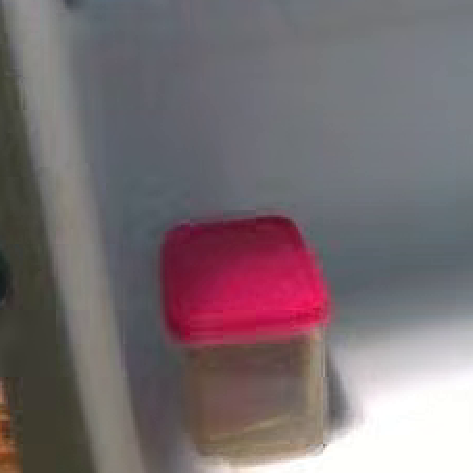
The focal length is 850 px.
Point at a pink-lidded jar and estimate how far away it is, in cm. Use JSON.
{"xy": [246, 309], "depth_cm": 31.6}
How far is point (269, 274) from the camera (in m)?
0.34
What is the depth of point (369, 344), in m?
0.40
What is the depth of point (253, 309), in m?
0.32
